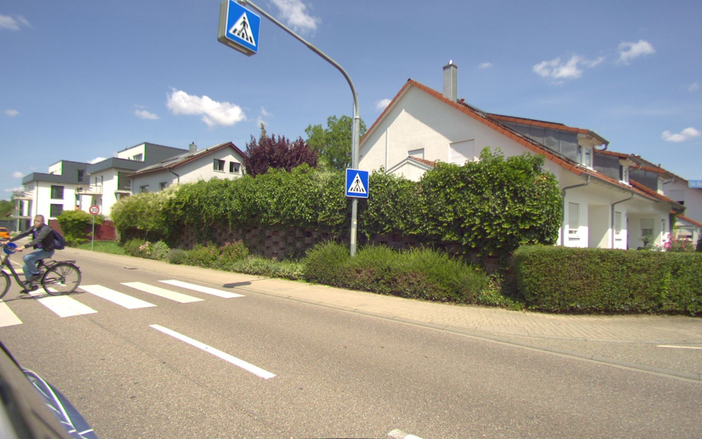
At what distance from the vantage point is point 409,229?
9.48 m

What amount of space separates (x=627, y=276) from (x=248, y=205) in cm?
1144

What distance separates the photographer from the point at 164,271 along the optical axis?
13.7 metres

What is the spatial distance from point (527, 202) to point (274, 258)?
8923 mm

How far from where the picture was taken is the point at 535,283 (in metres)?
6.99

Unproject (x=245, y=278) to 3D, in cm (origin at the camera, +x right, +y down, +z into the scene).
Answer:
(-316, 186, 1157)

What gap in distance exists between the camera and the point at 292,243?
13029 mm

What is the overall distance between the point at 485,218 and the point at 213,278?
28.1ft

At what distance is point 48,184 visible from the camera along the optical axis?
70396mm

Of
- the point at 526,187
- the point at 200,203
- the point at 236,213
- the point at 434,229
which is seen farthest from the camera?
the point at 200,203

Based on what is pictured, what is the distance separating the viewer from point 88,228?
28.2 metres

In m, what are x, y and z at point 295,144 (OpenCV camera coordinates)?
(-2.59, -3.67, 18.73)

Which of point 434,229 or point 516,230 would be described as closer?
point 516,230

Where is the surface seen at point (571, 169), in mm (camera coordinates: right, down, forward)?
(7493, -1568, 12111)

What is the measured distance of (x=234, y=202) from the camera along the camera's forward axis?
14.5 metres

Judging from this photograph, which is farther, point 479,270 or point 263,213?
point 263,213

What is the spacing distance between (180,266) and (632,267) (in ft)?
50.0

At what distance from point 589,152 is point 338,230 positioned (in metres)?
11.1

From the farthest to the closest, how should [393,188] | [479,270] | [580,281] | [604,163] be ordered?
[604,163], [393,188], [479,270], [580,281]

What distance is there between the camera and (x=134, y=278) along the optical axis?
37.4ft

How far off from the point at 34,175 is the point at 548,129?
86433mm

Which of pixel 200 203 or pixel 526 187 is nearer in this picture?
pixel 526 187

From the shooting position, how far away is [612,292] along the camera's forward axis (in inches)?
267
